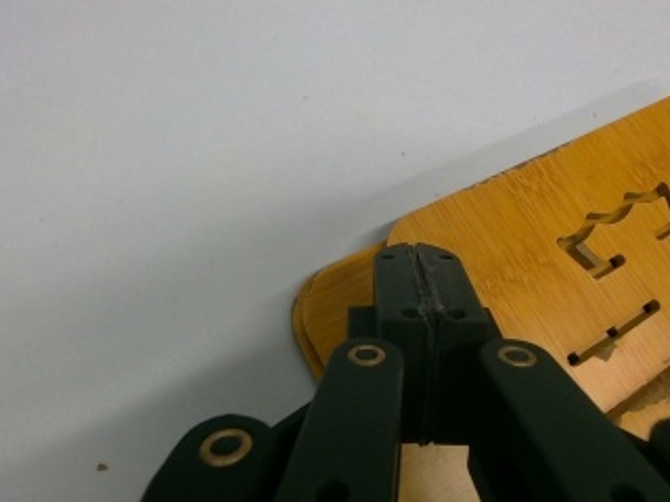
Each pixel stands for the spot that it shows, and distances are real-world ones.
- pixel x=88, y=272 distance from pixel x=155, y=44: 7.5 cm
- pixel x=155, y=44 range from camera: 14.6 cm
- camera range to pixel x=610, y=235: 12.4 cm
- depth to pixel x=363, y=101: 14.7 cm
- farther from camera (pixel x=606, y=105 vs pixel x=11, y=289): pixel x=606, y=105
